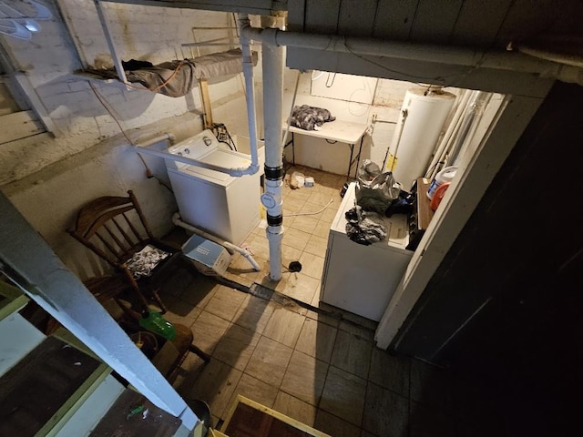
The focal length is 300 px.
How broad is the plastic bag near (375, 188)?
1.4 feet
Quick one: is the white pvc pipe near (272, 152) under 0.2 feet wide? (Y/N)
N
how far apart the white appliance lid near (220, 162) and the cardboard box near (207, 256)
2.8 feet
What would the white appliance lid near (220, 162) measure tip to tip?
2.1 feet
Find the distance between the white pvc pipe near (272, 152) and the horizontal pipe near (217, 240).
4.1 feet
